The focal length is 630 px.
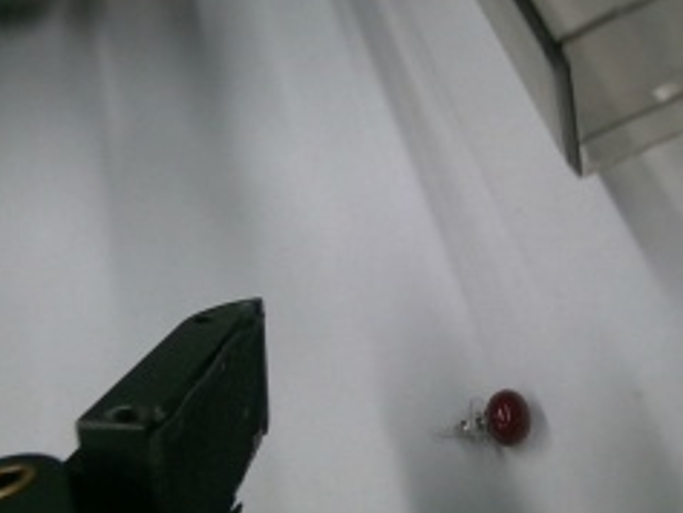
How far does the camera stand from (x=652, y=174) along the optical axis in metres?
0.142

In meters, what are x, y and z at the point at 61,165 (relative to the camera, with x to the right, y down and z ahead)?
(-0.086, -0.028, 0.210)

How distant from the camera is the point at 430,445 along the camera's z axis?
0.432 ft

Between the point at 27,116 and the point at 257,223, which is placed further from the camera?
the point at 27,116

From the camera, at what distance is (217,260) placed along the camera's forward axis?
0.173m

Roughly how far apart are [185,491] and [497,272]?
95 mm

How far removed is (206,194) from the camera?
185 mm

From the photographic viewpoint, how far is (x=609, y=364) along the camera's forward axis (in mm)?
126

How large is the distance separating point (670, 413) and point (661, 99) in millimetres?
62

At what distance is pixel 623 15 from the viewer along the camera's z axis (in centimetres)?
8.8

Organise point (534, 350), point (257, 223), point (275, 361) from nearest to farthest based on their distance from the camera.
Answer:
point (534, 350) < point (275, 361) < point (257, 223)

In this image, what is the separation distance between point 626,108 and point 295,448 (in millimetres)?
99

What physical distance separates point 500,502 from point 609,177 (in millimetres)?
80

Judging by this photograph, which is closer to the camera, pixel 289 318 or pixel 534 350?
pixel 534 350

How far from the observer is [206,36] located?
216mm

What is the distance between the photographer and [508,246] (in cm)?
14.6

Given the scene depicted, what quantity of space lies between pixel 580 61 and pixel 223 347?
66mm

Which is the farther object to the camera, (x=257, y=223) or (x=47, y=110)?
(x=47, y=110)

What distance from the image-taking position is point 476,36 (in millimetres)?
179

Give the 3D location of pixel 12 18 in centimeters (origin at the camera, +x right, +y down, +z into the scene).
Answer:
(-12.0, -8.8, 25.4)

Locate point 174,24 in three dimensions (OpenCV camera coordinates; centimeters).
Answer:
(-5.5, -7.8, 22.4)

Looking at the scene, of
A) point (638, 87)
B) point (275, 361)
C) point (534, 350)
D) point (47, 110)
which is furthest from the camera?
point (47, 110)
